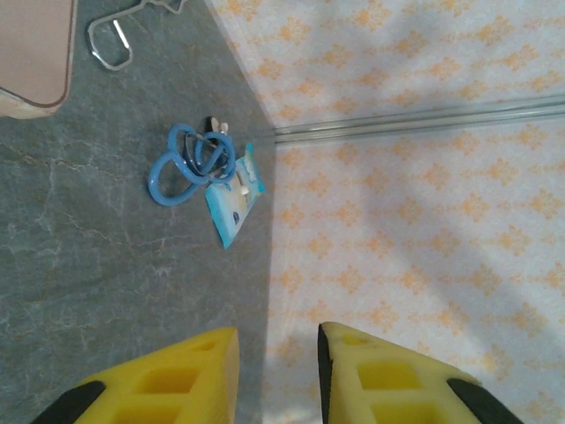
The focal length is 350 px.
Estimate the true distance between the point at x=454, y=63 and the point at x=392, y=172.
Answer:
237 mm
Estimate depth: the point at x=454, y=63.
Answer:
615 mm
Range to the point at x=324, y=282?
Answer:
720 mm
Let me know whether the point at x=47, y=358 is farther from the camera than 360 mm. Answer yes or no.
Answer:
no
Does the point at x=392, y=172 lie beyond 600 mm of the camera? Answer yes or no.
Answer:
yes
